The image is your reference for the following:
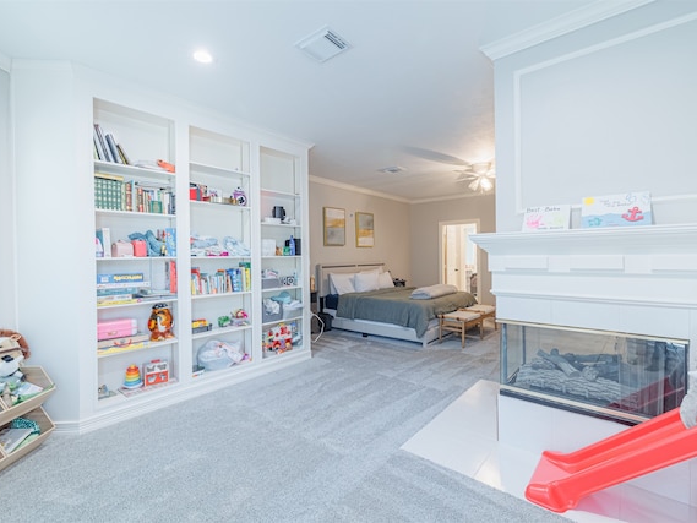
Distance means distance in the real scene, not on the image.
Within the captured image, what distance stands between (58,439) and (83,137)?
2.11 m

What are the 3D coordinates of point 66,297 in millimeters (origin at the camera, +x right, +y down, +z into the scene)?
(-1993, 252, 2435)

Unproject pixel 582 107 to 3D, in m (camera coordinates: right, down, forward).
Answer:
(1.34, -0.88, 1.92)

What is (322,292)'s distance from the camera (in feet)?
19.3

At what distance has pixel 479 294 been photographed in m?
7.00

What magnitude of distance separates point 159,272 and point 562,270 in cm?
312

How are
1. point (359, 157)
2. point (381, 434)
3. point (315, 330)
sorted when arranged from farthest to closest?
point (315, 330), point (359, 157), point (381, 434)

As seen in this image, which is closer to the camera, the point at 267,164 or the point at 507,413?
the point at 507,413

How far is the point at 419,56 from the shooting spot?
232cm

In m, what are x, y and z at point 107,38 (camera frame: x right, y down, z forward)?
(-1.50, -1.38, 2.13)

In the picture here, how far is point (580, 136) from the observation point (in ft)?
6.32

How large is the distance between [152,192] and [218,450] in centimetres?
209

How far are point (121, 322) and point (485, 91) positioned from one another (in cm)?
352

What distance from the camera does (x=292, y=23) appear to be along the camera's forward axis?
6.54ft

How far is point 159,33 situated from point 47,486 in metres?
2.64

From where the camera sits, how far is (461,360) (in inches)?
154

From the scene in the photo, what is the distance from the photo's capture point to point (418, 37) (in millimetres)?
2113

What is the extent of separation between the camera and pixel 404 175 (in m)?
5.61

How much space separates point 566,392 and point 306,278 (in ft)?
9.39

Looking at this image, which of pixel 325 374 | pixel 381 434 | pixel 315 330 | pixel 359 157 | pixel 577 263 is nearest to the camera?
pixel 577 263

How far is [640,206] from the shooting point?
1.72 meters

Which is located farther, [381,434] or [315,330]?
[315,330]

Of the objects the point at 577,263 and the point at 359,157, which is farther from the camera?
the point at 359,157
